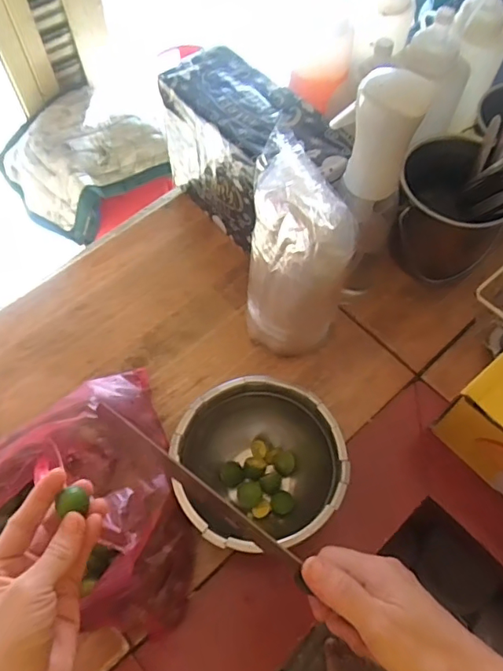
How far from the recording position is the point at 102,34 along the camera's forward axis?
1211mm

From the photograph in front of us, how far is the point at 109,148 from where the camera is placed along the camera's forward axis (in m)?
1.14

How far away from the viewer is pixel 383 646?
0.31 m

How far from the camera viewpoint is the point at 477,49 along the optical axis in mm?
625

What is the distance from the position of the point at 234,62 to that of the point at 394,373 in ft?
1.30

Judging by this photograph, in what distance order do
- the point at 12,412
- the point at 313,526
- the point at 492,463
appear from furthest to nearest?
the point at 12,412 > the point at 492,463 > the point at 313,526

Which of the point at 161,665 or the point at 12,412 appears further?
the point at 12,412

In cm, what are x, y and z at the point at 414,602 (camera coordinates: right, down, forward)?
(10.0, 16.4, 31.9)

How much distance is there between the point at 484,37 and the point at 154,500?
635mm

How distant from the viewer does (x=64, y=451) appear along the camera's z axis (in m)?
0.47

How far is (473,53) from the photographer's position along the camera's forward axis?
0.63m

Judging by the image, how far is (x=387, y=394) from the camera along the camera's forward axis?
23.01 inches

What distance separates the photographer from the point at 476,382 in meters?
0.47

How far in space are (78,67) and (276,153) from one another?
3.261 ft

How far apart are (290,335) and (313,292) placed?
100 mm

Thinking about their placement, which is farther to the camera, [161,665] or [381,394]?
[381,394]

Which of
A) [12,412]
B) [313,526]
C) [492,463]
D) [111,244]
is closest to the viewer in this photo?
[313,526]

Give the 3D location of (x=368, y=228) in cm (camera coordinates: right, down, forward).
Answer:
(13.0, -11.9, 57.8)

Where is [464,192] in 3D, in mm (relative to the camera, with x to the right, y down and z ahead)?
(245, -164, 598)

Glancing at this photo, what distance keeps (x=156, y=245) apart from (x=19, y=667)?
1.580ft

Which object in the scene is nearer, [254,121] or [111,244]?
[254,121]

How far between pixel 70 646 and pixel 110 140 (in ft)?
3.42

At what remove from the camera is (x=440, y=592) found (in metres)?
1.04
